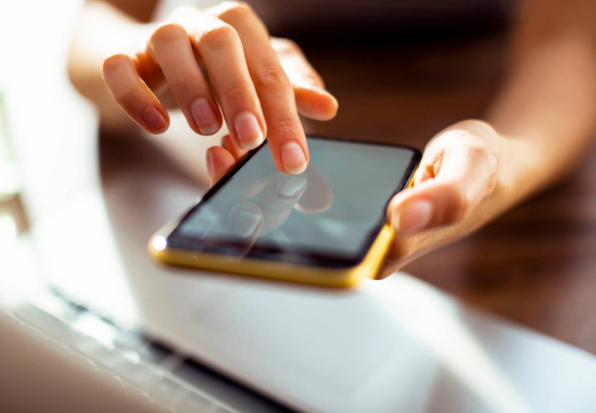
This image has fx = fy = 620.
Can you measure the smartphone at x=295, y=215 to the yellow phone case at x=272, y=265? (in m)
about 0.030 meters
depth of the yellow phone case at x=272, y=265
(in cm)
about 18.4 centimeters
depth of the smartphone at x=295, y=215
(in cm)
about 20.9 centimeters
